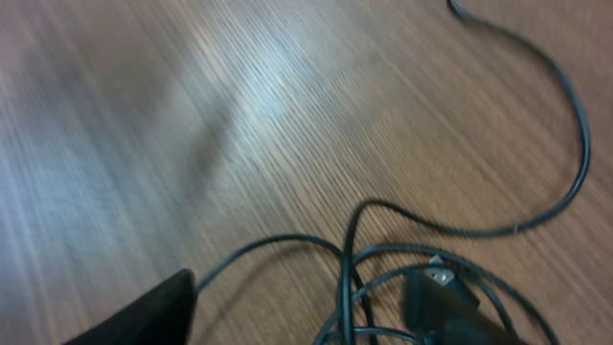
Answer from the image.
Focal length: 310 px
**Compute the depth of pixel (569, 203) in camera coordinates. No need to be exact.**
17 cm.

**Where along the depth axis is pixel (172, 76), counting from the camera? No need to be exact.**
20 cm.

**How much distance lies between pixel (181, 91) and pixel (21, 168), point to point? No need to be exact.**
11 cm.

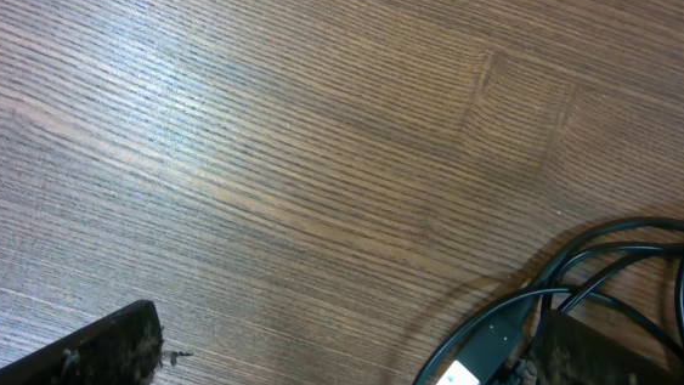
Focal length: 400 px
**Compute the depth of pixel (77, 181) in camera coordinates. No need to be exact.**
15 cm.

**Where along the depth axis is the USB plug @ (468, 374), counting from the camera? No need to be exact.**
15 cm.

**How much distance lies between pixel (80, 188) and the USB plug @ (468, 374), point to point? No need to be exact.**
16 cm.

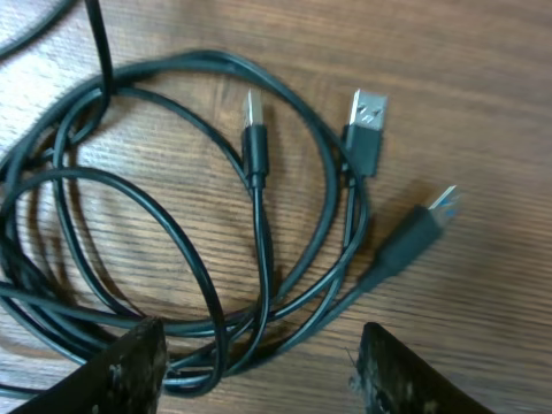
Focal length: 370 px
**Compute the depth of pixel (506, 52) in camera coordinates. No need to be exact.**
15 cm.

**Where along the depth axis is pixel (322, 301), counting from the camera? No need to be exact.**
14 cm.

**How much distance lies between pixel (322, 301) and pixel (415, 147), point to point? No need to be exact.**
7 cm.

